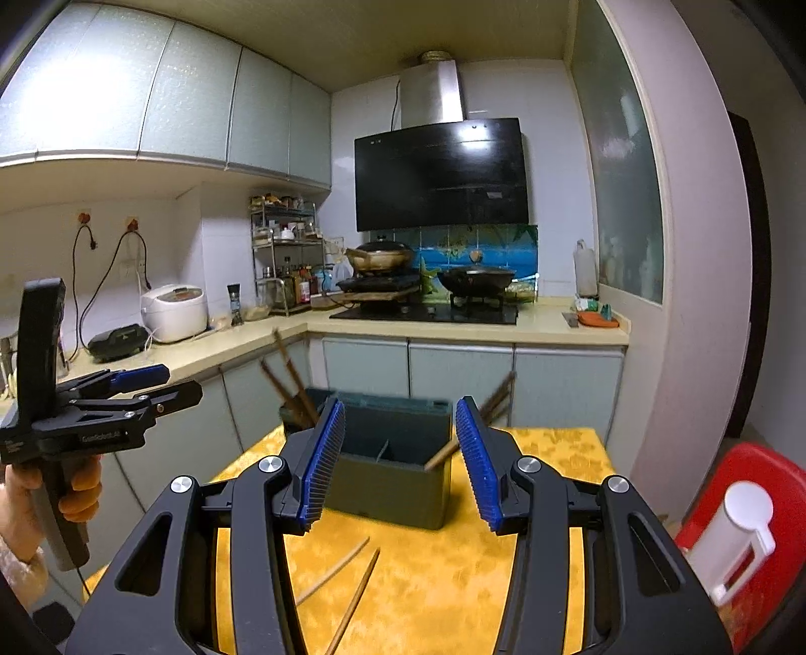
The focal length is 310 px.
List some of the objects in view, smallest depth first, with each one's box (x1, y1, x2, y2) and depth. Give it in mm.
- wooden chopstick: [259, 358, 315, 427], 324 mm
- dark green plastic box: [280, 392, 452, 530], 330 mm
- white rice cooker: [141, 285, 208, 343], 904 mm
- black wok: [438, 266, 514, 298], 1079 mm
- black gas stove: [330, 297, 518, 325], 1209 mm
- metal spice rack: [249, 202, 325, 317], 1340 mm

